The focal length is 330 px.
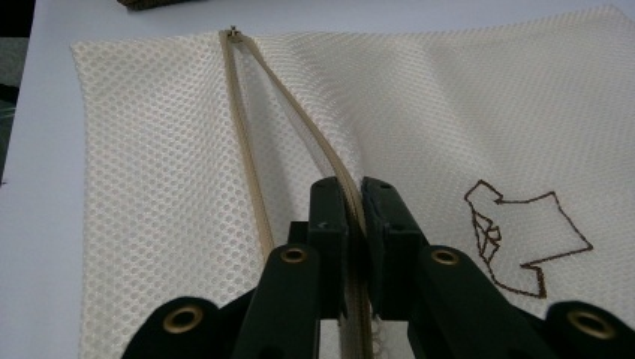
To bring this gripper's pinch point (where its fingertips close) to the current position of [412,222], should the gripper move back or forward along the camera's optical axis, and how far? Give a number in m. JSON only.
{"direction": "back", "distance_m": 0.036}

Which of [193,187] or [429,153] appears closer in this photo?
[193,187]

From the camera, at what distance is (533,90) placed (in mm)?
211

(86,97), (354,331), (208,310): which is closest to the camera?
(208,310)

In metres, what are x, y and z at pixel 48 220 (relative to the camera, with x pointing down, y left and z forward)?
(0.021, 0.138, 0.166)

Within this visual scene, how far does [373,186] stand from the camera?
9.6 centimetres

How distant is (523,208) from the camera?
0.17 meters

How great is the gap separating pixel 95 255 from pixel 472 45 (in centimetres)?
26.6

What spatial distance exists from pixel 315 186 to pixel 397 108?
12.7 cm

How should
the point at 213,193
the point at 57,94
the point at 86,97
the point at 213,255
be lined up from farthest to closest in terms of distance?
the point at 57,94, the point at 86,97, the point at 213,193, the point at 213,255

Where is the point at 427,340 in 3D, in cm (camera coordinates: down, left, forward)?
(3.1, -2.1, 6.3)

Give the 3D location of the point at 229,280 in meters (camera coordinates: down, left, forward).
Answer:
(0.037, 0.031, 0.117)

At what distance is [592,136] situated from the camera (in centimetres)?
19.1

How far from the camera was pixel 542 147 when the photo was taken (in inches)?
7.35

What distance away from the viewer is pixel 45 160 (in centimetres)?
18.6

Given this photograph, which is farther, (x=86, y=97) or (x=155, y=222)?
(x=86, y=97)

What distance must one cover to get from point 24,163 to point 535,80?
1.051ft

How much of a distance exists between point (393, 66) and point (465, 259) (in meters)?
0.18

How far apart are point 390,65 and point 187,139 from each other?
142mm

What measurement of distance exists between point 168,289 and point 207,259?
0.02 meters

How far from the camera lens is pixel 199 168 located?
0.16 metres

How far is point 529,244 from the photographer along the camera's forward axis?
15.6 centimetres

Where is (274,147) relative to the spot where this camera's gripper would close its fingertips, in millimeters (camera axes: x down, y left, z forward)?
(-23, 30, 51)

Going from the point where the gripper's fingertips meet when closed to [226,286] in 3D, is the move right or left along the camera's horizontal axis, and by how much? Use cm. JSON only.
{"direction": "left", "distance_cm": 4.1}

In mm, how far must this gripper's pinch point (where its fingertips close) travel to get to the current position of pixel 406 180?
74

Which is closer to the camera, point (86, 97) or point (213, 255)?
point (213, 255)

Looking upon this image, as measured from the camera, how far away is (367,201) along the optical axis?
90mm
